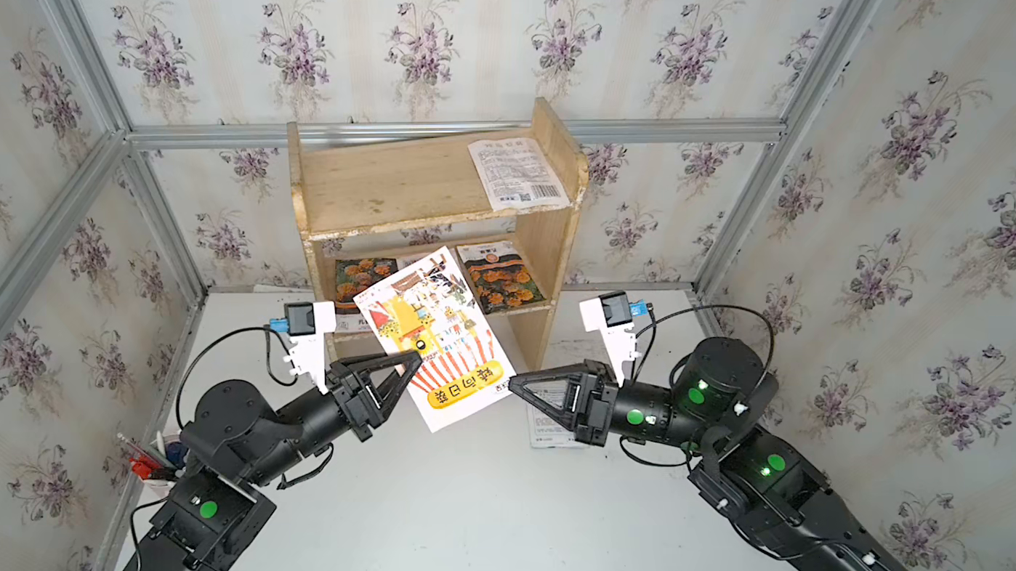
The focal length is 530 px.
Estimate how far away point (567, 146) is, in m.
0.748
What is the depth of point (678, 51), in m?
0.891
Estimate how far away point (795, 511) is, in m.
0.449
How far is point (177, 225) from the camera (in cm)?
111.8
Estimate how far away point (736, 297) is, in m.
1.174
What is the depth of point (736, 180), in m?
1.055
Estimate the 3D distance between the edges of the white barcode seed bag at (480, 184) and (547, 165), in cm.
11.1
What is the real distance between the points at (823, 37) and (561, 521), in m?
0.899
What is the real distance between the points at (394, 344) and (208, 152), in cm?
68.5
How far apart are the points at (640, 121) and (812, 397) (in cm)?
59.1
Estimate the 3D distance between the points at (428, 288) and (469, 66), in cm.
54.8
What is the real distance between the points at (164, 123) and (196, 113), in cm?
6.5
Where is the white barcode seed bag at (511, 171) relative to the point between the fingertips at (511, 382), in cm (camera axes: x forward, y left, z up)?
21.7, -3.2, 29.3
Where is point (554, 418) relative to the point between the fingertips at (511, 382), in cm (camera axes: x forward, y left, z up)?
-2.0, -4.1, -3.5
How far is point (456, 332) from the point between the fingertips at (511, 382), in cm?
7.9
